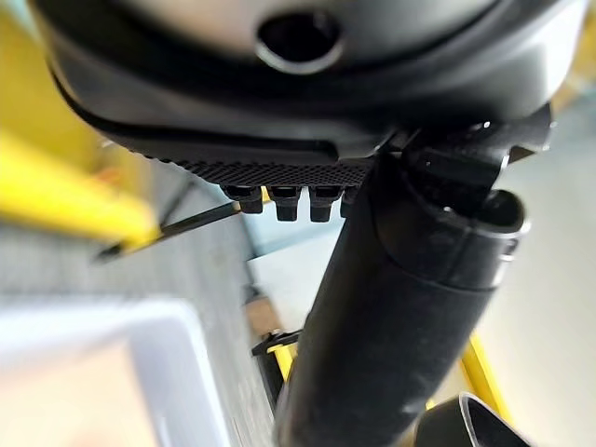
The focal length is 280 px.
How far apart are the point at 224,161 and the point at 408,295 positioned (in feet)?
0.176

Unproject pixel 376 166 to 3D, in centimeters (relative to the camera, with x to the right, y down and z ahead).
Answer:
(1.5, -1.6, 6.5)

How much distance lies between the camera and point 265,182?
0.088m

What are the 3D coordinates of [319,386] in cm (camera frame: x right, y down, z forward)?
(0.2, 4.3, 8.1)

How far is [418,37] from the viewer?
44 mm

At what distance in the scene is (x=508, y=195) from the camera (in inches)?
2.44

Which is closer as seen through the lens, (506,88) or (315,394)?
(506,88)

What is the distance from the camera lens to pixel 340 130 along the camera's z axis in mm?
57

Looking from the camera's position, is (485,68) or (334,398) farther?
(334,398)

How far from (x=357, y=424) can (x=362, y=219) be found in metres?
0.058

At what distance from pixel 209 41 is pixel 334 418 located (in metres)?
0.093

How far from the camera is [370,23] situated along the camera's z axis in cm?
4.3

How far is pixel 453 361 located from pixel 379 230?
38 millimetres

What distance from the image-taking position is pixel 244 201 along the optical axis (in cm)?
13.9

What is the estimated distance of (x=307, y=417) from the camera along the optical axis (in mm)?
86

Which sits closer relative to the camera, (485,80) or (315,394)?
(485,80)

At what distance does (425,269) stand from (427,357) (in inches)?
0.89

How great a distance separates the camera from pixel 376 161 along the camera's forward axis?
0.066m

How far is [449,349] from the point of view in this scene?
0.067 m

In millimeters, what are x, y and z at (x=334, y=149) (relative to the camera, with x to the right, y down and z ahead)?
(5, -19, 62)
